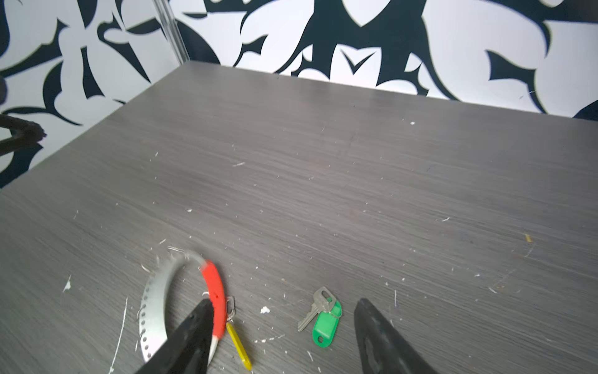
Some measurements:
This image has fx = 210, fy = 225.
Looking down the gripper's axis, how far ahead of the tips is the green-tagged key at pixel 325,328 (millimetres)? 81 millimetres
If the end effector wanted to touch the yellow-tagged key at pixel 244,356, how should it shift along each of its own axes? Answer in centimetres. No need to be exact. 4 centimetres to the left, 16 centimetres down and 6 centimetres forward
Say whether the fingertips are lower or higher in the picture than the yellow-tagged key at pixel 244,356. Higher
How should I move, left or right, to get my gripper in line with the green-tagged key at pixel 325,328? Right
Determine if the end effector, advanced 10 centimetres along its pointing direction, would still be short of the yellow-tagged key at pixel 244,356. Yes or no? No
